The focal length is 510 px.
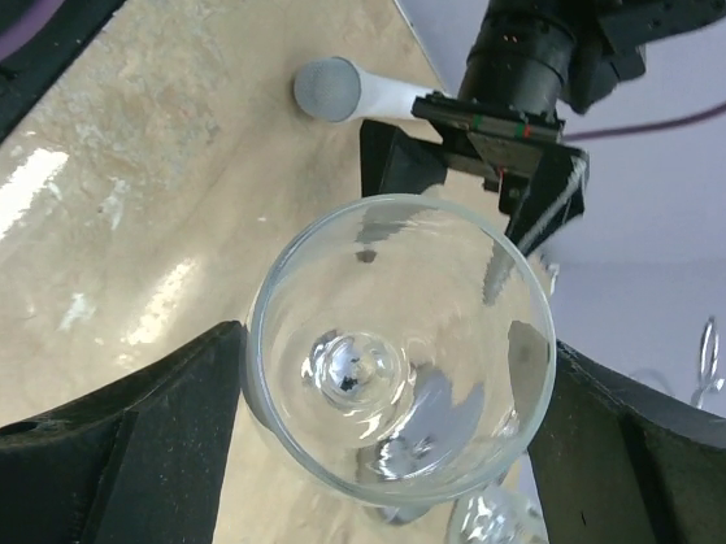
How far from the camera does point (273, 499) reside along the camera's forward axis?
36.1 centimetres

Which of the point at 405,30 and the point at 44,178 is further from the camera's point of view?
the point at 405,30

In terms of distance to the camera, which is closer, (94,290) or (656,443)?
(656,443)

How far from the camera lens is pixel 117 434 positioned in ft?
0.248

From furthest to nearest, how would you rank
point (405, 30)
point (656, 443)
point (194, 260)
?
1. point (405, 30)
2. point (194, 260)
3. point (656, 443)

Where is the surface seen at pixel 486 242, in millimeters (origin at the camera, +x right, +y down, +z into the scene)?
(33, -8, 135)

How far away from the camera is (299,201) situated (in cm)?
39.1

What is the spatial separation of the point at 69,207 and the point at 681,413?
0.915 feet

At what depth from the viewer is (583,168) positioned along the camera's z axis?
0.784 feet

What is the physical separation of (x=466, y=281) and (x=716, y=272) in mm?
790

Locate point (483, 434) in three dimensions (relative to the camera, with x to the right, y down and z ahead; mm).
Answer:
(32, 43, 134)

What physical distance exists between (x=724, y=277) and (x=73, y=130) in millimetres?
845

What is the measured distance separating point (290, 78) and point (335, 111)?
46 millimetres

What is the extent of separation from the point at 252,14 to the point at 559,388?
0.348 meters

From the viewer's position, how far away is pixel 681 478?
0.061 m

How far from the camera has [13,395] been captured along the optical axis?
0.795ft

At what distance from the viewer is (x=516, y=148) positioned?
0.259 meters

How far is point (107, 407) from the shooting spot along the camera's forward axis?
0.284 feet

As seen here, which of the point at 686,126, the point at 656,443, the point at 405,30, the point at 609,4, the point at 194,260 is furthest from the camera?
the point at 686,126

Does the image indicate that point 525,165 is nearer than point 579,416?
No

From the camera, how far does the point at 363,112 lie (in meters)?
0.400

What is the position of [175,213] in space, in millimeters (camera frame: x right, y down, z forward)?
(-112, -35, 311)

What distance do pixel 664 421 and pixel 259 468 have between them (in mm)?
322
